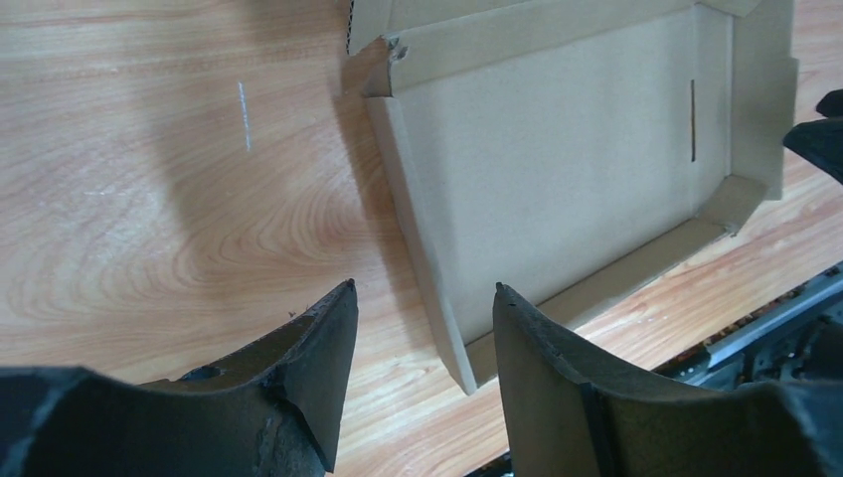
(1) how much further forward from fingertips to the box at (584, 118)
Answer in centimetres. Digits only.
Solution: 10.9
